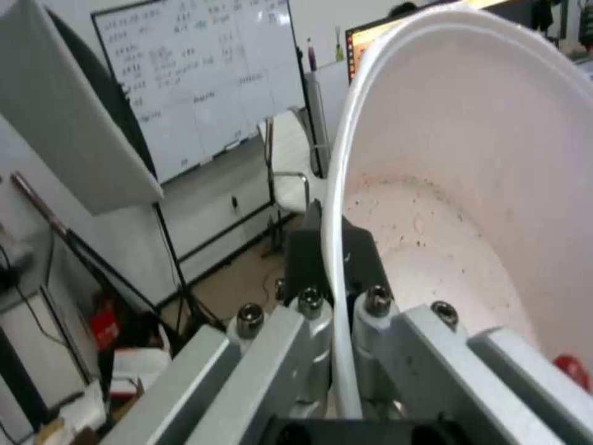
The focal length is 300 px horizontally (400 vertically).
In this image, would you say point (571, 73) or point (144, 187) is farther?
point (144, 187)

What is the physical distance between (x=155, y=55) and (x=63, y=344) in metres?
1.703

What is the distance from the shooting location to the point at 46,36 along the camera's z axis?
1.027 metres

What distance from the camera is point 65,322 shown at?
4.797ft

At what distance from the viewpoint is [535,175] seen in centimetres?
20.9

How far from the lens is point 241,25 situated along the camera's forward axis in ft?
8.897

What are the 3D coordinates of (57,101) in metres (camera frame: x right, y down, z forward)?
(-0.906, -0.347, 1.130)

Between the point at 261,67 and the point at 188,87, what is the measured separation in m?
0.737

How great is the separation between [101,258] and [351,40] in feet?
7.187

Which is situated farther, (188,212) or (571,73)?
(188,212)

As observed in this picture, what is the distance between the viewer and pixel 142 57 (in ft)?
7.481

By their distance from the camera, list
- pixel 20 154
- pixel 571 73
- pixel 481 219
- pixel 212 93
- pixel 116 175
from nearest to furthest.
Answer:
1. pixel 571 73
2. pixel 481 219
3. pixel 116 175
4. pixel 20 154
5. pixel 212 93

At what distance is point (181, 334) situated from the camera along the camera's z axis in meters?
2.148

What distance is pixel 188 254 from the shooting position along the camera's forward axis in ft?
9.020

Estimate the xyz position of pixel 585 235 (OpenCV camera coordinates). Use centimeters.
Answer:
(18.8, 0.6, 19.3)

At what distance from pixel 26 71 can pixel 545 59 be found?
1.499 m

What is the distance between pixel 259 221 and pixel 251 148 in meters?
0.575

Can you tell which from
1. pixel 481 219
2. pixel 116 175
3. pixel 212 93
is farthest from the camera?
pixel 212 93

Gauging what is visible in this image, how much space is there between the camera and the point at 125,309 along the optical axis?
7.847ft

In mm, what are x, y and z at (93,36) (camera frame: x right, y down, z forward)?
(-1463, -1016, 2148)

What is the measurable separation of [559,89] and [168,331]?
2.374m

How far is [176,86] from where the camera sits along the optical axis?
8.019 ft

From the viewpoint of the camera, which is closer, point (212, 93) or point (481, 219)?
point (481, 219)
